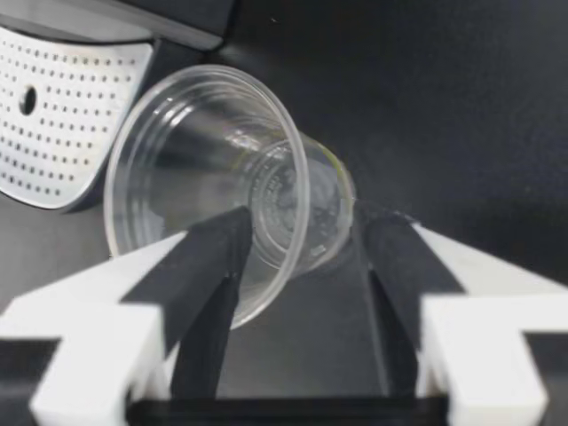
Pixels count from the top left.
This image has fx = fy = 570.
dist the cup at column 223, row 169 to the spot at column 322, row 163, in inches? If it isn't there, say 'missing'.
roughly 1.7 in
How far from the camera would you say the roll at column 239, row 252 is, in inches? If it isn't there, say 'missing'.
missing
